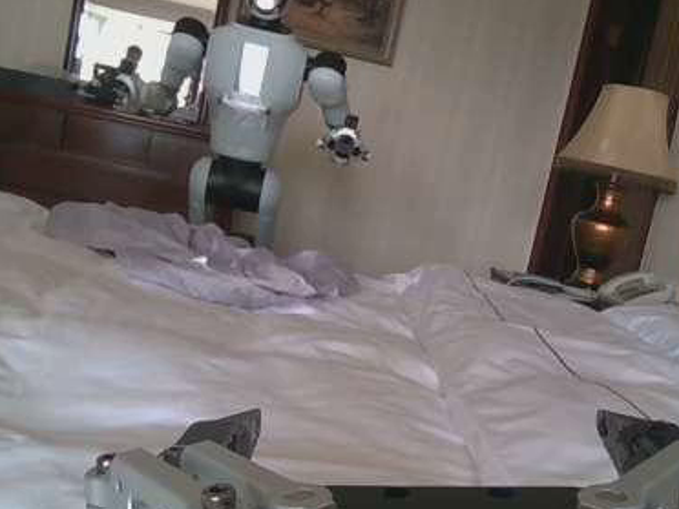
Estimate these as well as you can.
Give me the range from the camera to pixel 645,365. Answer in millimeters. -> Roughly 957 mm from the viewpoint.
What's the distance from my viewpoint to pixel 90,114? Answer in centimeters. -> It's roughly 317 cm from the lens.
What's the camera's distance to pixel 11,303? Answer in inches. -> It's about 36 in away.
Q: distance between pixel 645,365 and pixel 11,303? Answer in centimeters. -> Looks like 83 cm.
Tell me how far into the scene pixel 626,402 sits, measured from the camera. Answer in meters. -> 0.77 m.
